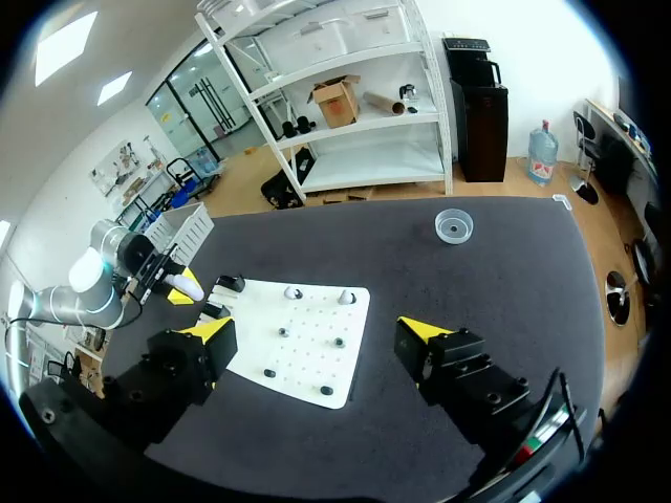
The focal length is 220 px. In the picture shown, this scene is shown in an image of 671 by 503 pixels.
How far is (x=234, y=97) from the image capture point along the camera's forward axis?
2.841 metres

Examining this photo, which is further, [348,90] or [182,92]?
[182,92]

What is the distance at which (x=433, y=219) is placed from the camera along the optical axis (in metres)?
0.326

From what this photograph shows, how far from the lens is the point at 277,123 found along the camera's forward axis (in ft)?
9.859

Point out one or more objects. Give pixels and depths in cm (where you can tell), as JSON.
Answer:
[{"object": "small clear dish", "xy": [453, 223]}, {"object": "board", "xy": [303, 347], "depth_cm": 26.2}]

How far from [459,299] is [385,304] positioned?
0.098 meters

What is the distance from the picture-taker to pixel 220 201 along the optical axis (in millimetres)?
2634

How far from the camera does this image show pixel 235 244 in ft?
1.583

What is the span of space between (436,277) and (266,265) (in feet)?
0.941

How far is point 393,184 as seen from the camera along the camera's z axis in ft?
5.238

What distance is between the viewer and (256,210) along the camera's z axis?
209.3 centimetres

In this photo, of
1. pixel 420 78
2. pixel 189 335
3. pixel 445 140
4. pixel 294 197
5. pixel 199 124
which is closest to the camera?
pixel 189 335

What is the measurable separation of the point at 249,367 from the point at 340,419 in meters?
0.146

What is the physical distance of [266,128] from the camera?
53.18 inches

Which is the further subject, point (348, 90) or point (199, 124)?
point (199, 124)

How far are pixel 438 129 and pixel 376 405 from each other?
1735 mm

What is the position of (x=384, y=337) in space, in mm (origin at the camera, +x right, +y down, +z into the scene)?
(74, 112, 241)

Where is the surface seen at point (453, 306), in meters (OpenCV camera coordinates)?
(0.160, 0.076, 0.230)
